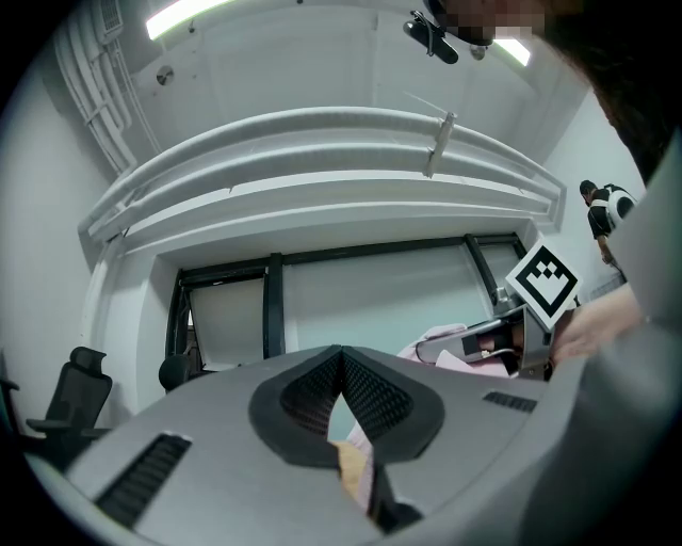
Checking point (224, 322) against point (282, 188), the farther from the camera turns out to be point (224, 322).
The camera sees point (298, 259) at a depth of 116.6 centimetres.
The z-distance from the camera to point (239, 349) is 104.5 centimetres.
Point (405, 276) has a depth from the camera of 117.5 centimetres.
